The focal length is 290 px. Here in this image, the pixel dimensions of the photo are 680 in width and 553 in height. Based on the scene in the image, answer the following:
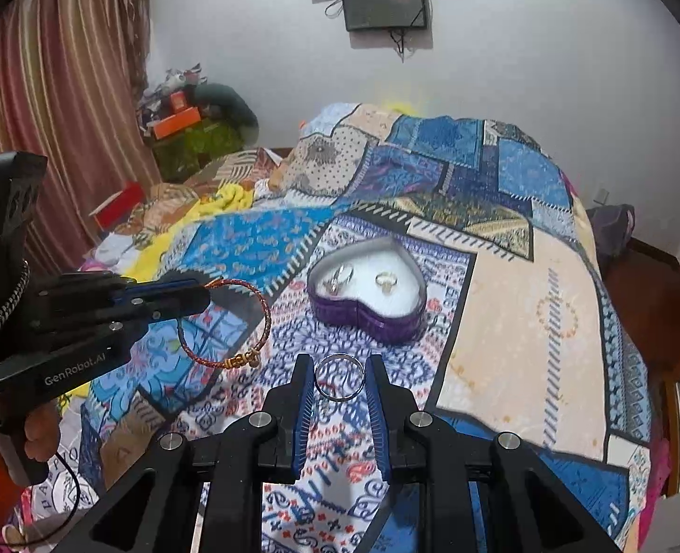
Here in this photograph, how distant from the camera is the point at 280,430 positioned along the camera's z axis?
73 mm

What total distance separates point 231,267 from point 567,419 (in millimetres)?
362

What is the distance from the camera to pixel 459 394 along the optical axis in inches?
7.07

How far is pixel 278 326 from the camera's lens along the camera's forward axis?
25.8 centimetres

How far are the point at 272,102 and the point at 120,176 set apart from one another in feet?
3.581

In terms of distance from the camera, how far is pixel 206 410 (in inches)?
7.65

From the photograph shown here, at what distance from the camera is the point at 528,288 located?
26.6cm

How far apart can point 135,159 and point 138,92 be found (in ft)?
1.960

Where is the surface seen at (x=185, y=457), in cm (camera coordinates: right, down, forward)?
(-4.0, 4.7, 5.7)

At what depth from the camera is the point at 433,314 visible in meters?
0.252

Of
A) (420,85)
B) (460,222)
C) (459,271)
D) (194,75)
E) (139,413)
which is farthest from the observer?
(194,75)

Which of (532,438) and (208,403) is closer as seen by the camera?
(532,438)

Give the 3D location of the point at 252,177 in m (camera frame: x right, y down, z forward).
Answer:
(-0.345, -0.393, 1.071)

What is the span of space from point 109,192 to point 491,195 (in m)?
2.027

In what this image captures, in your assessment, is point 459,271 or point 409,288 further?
point 459,271

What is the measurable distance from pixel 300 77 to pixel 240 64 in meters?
0.434

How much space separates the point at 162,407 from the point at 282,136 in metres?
1.814

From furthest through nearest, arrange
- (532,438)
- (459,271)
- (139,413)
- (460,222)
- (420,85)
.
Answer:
(420,85) → (460,222) → (459,271) → (139,413) → (532,438)

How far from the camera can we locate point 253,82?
1.465 metres

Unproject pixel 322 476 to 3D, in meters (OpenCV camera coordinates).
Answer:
(-0.010, 0.119, 0.144)

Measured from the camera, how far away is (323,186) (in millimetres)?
629

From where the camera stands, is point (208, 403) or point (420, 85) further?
point (420, 85)

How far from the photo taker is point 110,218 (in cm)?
96.3
